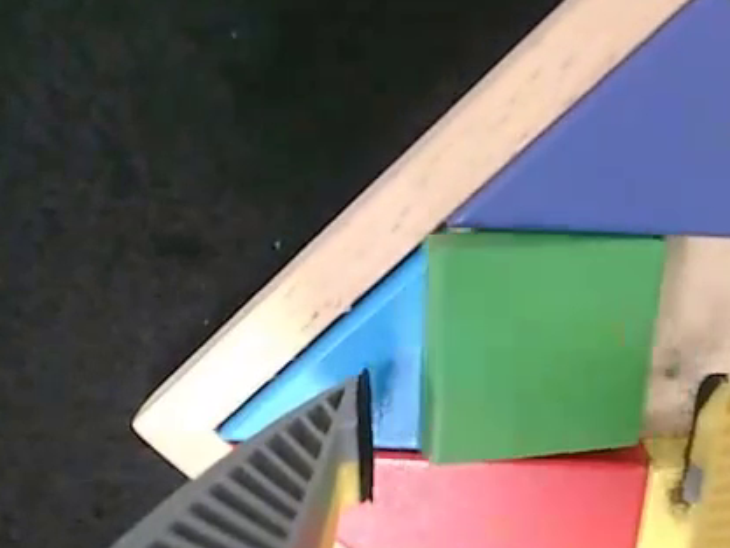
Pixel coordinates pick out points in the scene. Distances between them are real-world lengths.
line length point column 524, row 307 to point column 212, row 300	5.0cm
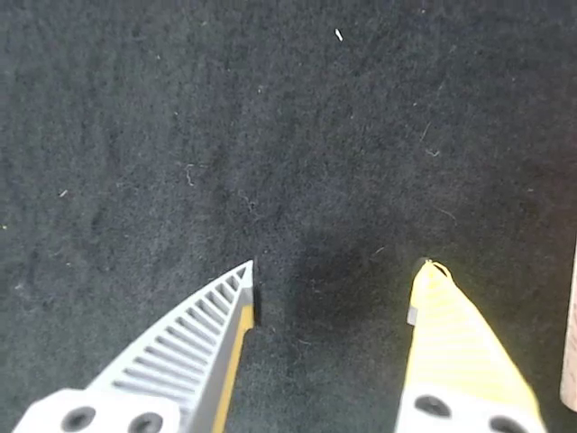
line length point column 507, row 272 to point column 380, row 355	4.9cm
